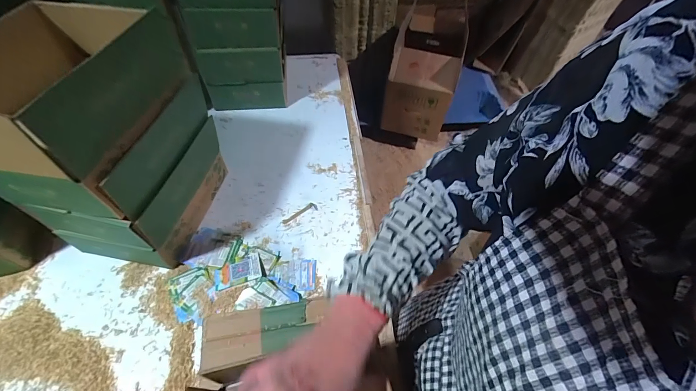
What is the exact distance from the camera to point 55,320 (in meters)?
0.583

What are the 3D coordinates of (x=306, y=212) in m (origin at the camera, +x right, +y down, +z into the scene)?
(-0.095, 0.040, 0.738)

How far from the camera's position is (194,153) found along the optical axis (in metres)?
0.683

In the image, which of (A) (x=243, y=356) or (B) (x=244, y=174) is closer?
(A) (x=243, y=356)

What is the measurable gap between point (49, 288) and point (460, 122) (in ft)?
8.055

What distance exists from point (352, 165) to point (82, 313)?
62.9 cm

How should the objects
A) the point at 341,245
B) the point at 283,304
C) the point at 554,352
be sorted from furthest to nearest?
1. the point at 341,245
2. the point at 283,304
3. the point at 554,352

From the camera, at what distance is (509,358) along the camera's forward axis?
22.6 centimetres

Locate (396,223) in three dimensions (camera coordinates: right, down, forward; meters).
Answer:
(0.056, 0.032, 0.375)

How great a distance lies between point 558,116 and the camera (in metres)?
0.237

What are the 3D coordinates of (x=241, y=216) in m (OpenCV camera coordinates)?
(-0.238, 0.048, 0.725)

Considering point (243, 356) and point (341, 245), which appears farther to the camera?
point (341, 245)

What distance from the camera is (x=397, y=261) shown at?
346 millimetres

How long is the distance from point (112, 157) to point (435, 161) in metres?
0.426

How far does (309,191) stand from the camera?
0.780m

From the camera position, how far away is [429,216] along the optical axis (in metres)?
0.364

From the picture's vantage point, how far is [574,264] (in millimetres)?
203

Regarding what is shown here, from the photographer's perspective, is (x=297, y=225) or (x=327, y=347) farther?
(x=297, y=225)

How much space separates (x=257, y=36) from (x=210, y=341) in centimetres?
72.8

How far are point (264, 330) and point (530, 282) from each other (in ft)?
1.517

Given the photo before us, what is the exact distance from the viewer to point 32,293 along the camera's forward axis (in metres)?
0.610

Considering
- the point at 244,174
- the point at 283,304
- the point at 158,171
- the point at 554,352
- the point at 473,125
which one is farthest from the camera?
the point at 473,125

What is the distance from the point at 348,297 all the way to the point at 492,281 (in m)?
0.139
